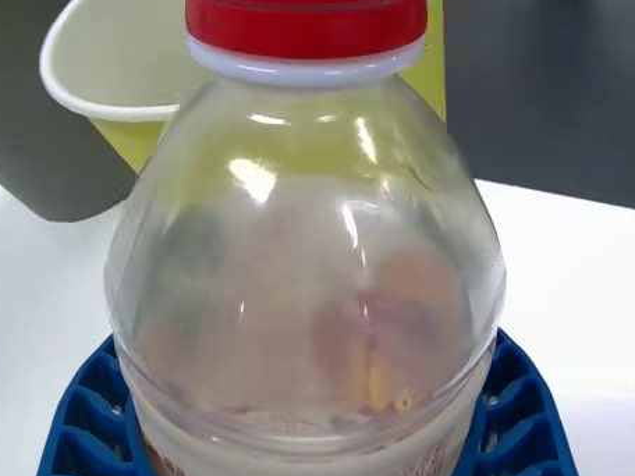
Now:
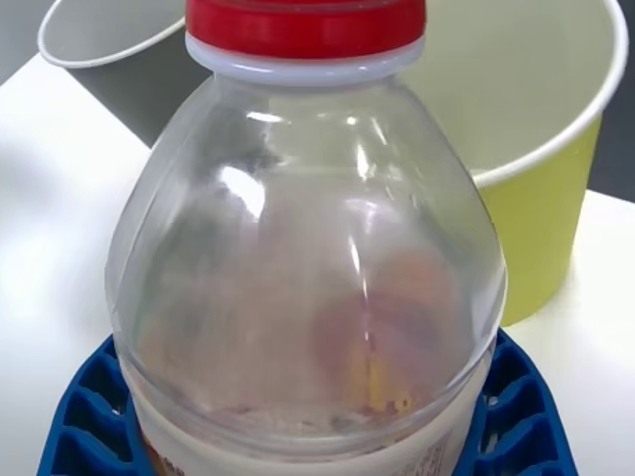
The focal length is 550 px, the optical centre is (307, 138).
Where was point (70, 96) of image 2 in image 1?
out of view
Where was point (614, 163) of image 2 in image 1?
hidden
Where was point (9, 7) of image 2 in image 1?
out of view
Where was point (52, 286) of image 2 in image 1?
out of view
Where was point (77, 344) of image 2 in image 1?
out of view
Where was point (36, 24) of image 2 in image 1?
out of view
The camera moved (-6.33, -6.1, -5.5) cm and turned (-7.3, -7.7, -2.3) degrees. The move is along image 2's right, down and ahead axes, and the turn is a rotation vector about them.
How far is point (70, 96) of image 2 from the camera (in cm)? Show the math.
Same point in image 1: out of view, so can't triangulate
Depth ≈ 86.3 cm
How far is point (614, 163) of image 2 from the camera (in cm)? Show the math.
Same point in image 1: hidden, so can't triangulate
Depth ≈ 125.7 cm
